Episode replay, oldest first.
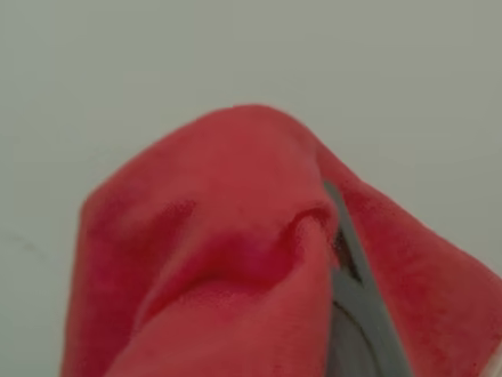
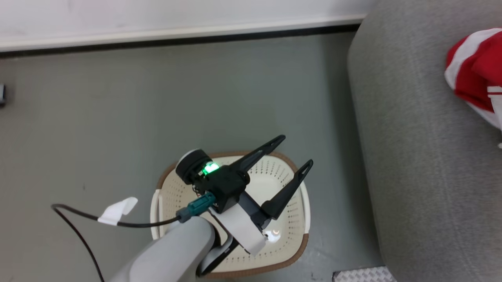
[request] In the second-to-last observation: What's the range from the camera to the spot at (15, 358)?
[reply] 50.7 cm
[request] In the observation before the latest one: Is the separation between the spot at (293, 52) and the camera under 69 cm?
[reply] Yes
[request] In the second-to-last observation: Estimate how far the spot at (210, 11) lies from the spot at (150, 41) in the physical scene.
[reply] 5.1 cm
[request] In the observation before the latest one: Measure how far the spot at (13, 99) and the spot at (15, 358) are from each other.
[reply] 22.6 cm
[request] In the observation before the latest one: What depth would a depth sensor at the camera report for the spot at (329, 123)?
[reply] 46.0 cm
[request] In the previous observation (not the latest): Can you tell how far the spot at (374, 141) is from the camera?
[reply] 46.6 cm
